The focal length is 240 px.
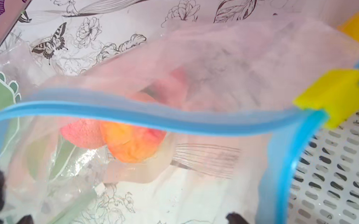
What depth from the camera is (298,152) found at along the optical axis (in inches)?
3.90

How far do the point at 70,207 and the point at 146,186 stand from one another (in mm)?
119

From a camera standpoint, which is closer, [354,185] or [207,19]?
[354,185]

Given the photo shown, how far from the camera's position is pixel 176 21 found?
1.274 feet

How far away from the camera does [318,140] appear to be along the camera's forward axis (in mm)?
304

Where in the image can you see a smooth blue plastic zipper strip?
(127, 113)

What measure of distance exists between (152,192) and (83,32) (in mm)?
296

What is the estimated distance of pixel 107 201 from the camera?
1.091ft

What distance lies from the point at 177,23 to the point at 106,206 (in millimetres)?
280

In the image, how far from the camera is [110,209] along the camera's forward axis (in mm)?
329

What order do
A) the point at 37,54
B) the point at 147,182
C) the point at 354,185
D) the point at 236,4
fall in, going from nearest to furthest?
the point at 354,185, the point at 147,182, the point at 236,4, the point at 37,54

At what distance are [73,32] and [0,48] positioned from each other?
0.640 feet

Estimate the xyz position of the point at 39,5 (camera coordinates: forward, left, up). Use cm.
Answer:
(47.2, 31.0, 22.2)

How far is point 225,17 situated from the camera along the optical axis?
0.38 m

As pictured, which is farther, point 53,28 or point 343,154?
point 53,28

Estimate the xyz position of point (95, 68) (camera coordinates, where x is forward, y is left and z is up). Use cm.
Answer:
(36.6, 13.7, 6.6)

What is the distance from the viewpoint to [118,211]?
32.6 cm

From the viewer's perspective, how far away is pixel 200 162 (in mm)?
324
